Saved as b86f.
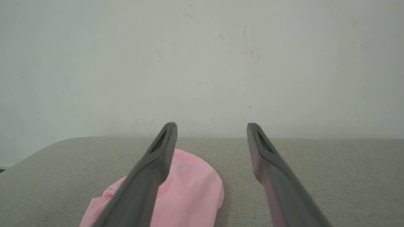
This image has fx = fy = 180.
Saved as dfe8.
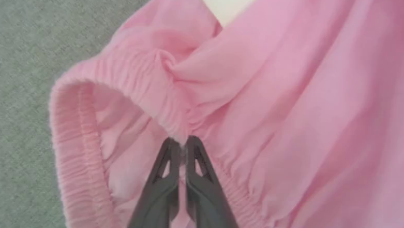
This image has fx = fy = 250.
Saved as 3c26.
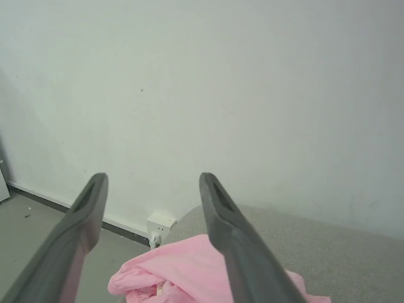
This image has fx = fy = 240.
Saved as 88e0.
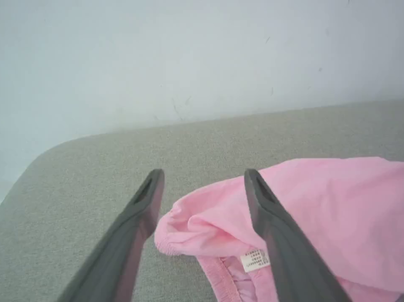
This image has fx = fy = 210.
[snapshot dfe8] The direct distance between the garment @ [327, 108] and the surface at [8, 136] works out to 15.7 centimeters.
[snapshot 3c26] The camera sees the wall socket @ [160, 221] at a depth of 76.1 centimeters.
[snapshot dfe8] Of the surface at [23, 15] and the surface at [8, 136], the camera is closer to the surface at [8, 136].
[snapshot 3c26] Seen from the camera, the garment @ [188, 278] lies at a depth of 25.8 centimeters.
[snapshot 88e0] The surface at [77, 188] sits 31.2 centimeters from the camera.
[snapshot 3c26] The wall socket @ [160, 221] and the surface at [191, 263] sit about 50.7 centimeters from each other.
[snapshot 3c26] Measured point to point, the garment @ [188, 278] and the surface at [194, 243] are 8.3 centimeters apart.
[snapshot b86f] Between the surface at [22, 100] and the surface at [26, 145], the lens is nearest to the surface at [22, 100].
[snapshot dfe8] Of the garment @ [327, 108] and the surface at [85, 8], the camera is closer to the garment @ [327, 108].
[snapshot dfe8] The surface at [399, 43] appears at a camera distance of 13.4 centimeters.
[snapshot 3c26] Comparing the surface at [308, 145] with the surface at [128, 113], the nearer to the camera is the surface at [308, 145].
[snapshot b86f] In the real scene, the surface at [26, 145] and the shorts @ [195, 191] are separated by 113.6 centimeters, point to point.
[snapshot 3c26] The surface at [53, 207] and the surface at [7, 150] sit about 34.6 centimeters from each other.
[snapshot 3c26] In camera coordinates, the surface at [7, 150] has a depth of 95.3 centimeters.
